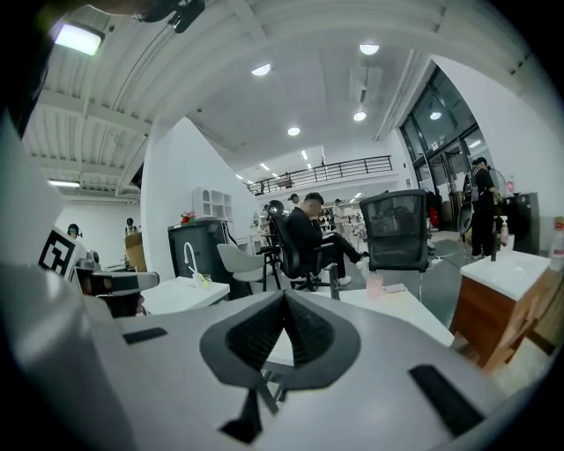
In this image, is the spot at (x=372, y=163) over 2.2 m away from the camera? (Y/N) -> Y
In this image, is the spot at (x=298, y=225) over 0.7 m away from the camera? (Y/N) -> Y
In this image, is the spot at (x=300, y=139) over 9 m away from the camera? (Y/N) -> N
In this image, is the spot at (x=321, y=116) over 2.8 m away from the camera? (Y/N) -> Y
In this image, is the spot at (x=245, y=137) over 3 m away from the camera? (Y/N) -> Y
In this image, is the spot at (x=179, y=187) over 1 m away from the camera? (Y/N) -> Y
